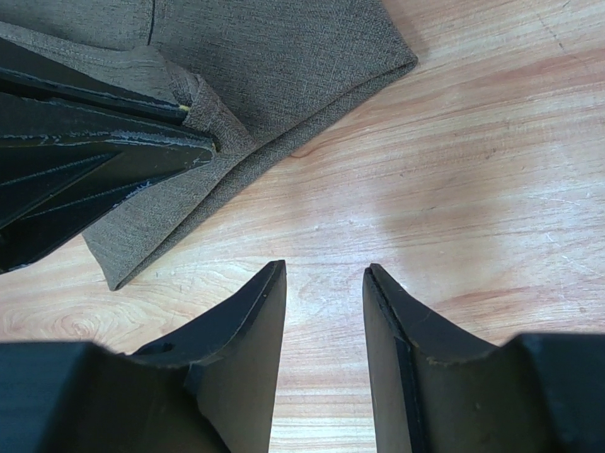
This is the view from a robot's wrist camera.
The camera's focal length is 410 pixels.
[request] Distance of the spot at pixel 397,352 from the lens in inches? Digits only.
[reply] 3.0
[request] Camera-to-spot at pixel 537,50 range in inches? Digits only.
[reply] 6.2
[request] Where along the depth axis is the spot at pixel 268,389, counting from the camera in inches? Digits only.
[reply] 4.5
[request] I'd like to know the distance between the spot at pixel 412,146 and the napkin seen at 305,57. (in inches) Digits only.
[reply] 2.6
